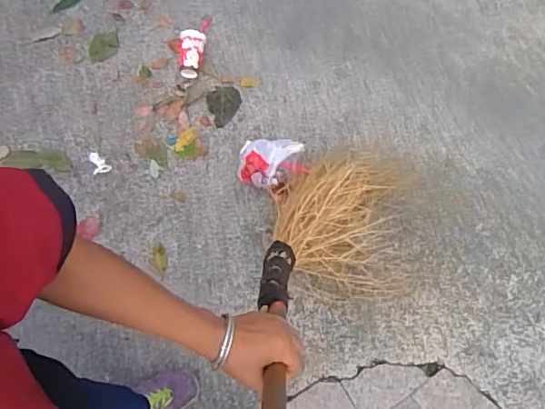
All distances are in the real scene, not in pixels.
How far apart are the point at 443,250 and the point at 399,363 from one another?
36.3cm

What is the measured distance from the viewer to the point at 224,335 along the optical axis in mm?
556

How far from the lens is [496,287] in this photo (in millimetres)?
1475

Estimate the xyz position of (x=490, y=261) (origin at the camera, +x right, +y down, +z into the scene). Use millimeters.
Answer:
(643, 168, 1507)

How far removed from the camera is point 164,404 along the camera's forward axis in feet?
4.073

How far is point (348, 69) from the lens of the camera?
5.745 ft

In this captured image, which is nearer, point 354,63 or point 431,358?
point 431,358

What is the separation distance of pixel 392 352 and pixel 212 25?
1.243 metres

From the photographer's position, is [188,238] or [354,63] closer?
[188,238]

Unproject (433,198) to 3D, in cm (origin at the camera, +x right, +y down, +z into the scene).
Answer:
(49.7, -1.8, 157.1)

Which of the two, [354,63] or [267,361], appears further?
[354,63]

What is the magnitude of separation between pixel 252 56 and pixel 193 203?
0.584 metres

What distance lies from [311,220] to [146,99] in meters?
0.839

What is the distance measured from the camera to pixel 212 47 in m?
1.763

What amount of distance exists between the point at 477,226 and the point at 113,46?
1349 mm

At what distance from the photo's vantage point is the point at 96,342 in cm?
136.1

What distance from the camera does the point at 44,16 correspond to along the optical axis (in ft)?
5.987

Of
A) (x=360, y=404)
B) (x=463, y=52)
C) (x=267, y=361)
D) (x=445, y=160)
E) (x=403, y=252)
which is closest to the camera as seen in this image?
(x=267, y=361)

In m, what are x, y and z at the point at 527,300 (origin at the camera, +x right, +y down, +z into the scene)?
(0.731, 0.275, 1.463)

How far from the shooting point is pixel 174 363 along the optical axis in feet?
4.437

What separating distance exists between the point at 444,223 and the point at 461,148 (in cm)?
28.6

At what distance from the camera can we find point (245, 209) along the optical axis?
1.533 meters

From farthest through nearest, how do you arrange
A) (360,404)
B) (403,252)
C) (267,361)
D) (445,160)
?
(445,160), (403,252), (360,404), (267,361)
